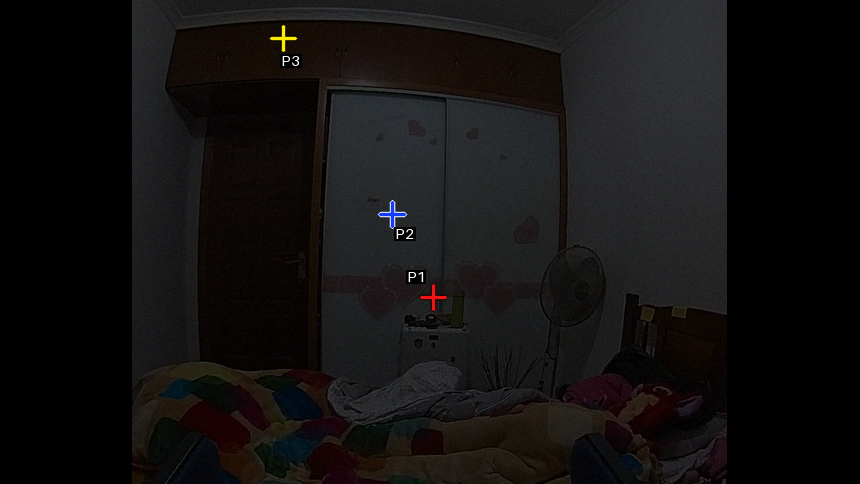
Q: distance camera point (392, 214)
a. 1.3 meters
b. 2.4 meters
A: b
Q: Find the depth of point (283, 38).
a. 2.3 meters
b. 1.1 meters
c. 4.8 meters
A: a
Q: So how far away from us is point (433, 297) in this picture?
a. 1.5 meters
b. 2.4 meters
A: b
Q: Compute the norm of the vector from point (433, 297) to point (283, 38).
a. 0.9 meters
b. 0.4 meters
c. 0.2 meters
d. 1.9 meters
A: d
